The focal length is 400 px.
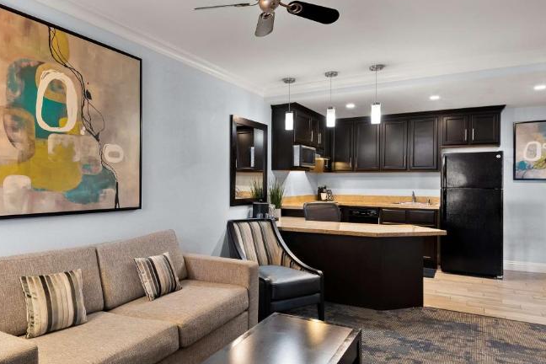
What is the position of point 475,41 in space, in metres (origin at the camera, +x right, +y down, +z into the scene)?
(1.73, -1.21, 3.57)

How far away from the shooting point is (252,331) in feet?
7.20

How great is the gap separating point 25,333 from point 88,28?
81.2 inches

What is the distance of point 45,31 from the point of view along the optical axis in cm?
251

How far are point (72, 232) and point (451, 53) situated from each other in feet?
11.9

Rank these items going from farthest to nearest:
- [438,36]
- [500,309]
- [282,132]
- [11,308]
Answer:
[282,132] → [500,309] → [438,36] → [11,308]

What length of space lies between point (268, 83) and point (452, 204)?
3023 millimetres

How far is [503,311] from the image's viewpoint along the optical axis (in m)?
4.05

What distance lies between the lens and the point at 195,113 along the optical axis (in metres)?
3.96

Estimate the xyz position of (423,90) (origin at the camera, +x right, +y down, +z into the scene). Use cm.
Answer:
(170, -104, 471)

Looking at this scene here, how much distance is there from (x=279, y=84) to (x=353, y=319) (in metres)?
2.85

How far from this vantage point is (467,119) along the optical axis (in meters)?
5.99

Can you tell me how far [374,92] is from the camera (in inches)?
191

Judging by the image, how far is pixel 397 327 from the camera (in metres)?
3.52

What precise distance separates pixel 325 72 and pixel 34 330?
3651 millimetres

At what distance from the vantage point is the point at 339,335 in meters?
2.16

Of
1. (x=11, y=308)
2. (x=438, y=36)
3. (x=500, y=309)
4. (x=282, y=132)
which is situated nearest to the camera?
(x=11, y=308)

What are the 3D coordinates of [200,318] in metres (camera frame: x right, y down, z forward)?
(-0.45, 0.82, 2.43)

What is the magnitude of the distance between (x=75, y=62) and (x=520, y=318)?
4301 mm

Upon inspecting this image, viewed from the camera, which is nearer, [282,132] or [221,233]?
[221,233]

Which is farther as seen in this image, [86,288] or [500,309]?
[500,309]

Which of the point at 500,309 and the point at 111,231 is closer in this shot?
the point at 111,231

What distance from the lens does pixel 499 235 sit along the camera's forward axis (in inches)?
216
